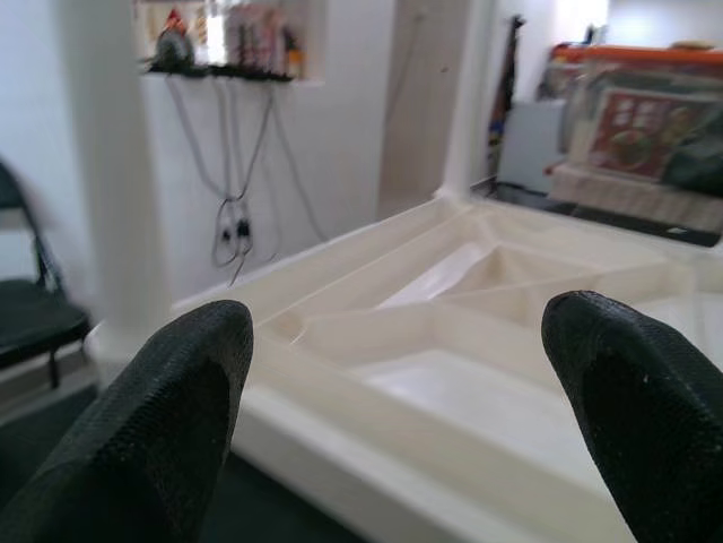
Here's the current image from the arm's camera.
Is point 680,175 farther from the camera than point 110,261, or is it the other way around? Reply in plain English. The farther one is point 680,175.
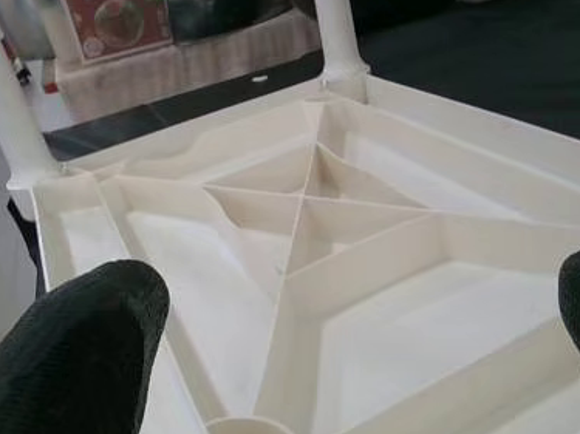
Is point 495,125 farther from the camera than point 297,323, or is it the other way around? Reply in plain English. The farther one is point 495,125.
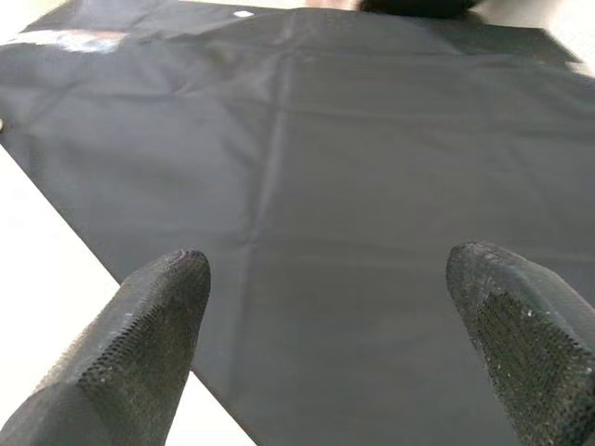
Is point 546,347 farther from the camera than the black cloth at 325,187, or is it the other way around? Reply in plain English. The farther one is the black cloth at 325,187.
